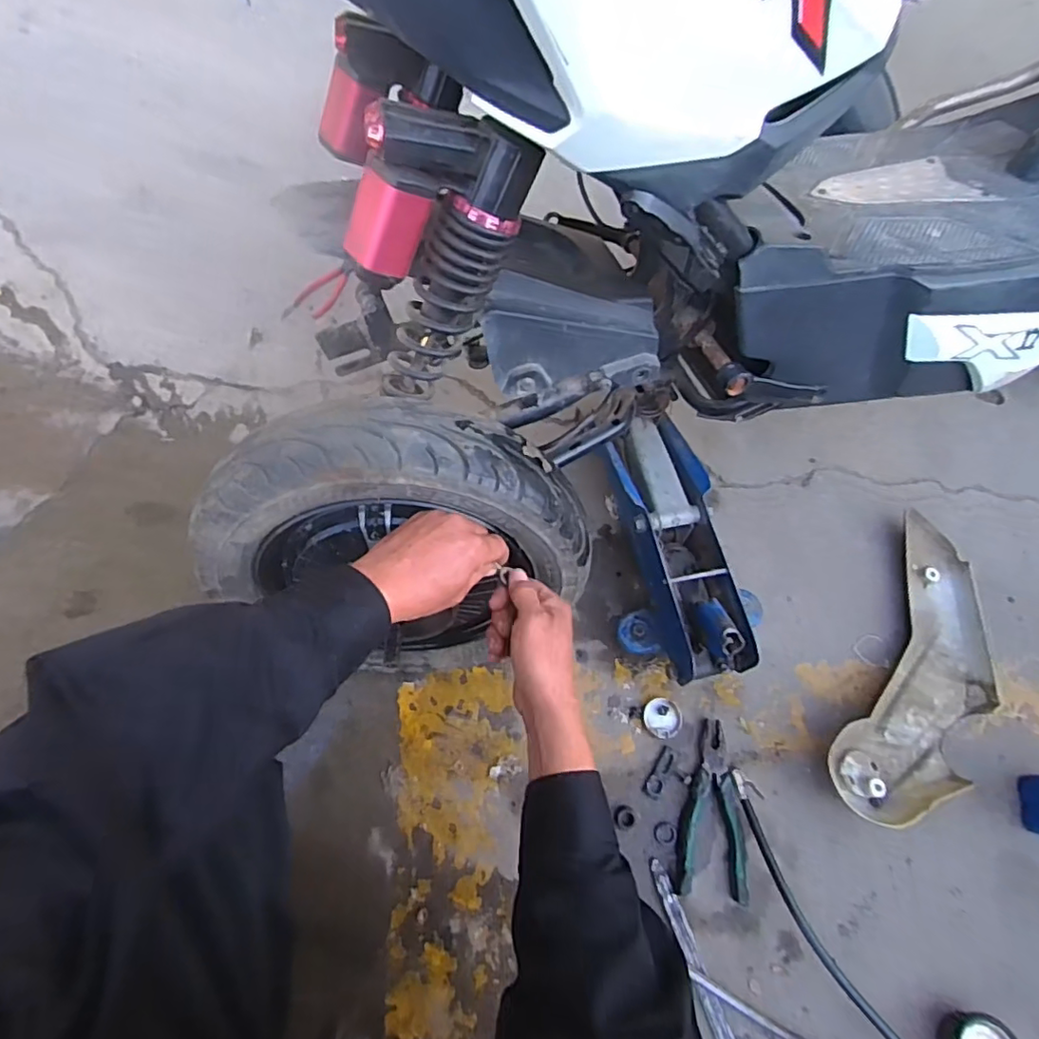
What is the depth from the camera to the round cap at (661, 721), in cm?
74.8
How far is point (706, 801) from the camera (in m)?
0.702
